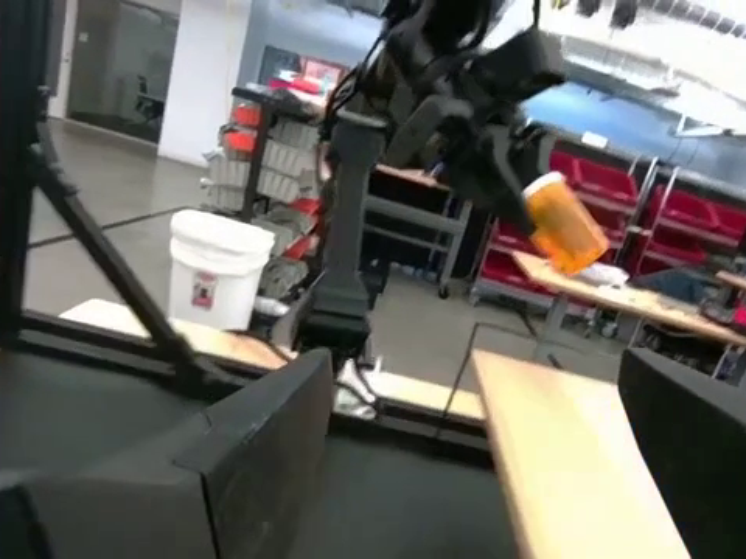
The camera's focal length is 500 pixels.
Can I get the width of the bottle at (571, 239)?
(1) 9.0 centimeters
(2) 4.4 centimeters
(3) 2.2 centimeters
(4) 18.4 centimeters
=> 2
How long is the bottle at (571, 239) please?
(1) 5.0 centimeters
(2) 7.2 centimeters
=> 2
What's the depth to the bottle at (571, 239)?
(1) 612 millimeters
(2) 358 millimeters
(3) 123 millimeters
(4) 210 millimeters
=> 2
